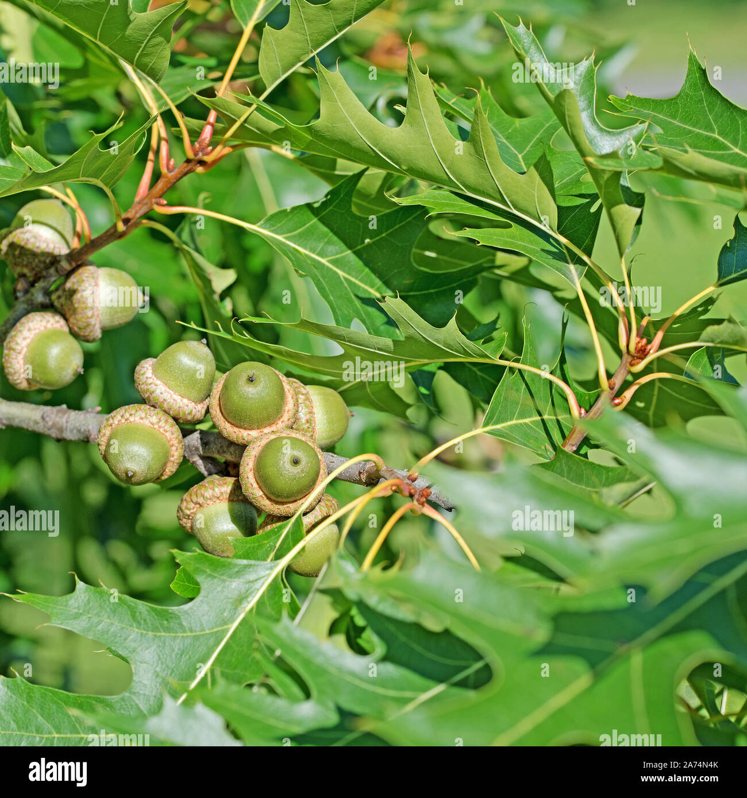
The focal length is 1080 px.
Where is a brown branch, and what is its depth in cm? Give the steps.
Pixel: (599, 405)
Endpoints: (566, 451), (634, 355)
Apparent size = √((634 - 566)² + (451 - 355)²) = 118 px
Physical size ≈ 2.8 cm
Depth = focal length · physical size / apparent size = 1080 · 2.8 / 118 = 25.6 cm
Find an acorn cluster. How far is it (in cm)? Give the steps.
Pixel: (239, 419)
Endpoints: (137, 386), (335, 501)
Apparent size = √((335 - 137)² + (501 - 386)²) = 229 px
Physical size ≈ 5.6 cm
Depth = focal length · physical size / apparent size = 1080 · 5.6 / 229 = 26.4 cm
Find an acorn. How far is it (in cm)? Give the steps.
Pixel: (97, 300)
Endpoints: (57, 308), (141, 292)
Apparent size = √((141 - 57)² + (308 - 292)²) = 86 px
Physical size ≈ 2.3 cm
Depth = focal length · physical size / apparent size = 1080 · 2.3 / 86 = 28.9 cm
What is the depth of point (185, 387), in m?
0.270
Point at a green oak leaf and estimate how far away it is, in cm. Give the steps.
Pixel: (589, 131)
Endpoints: (522, 24), (636, 233)
Apparent size = √((636 - 522)² + (233 - 24)²) = 238 px
Physical size ≈ 5.5 cm
Depth = focal length · physical size / apparent size = 1080 · 5.5 / 238 = 25.0 cm
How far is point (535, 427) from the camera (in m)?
0.261
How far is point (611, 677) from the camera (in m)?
0.183
